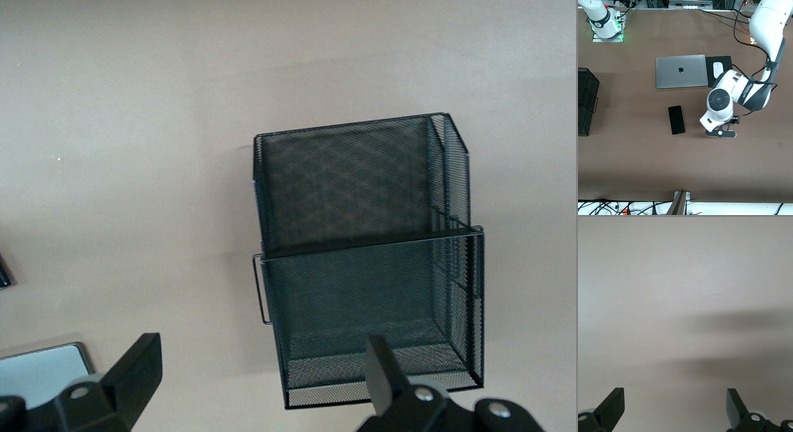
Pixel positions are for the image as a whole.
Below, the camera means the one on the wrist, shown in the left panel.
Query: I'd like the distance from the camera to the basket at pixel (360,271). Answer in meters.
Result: It's 0.542 m away.
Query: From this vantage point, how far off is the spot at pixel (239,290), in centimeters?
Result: That's 55.6 cm.
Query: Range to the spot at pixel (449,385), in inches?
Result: Somewhere near 16.9 in.
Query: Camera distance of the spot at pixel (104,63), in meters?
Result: Depth: 0.480 m.
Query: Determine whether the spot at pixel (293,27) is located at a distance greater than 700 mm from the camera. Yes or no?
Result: No.
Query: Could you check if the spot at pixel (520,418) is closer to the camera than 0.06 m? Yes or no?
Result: No.
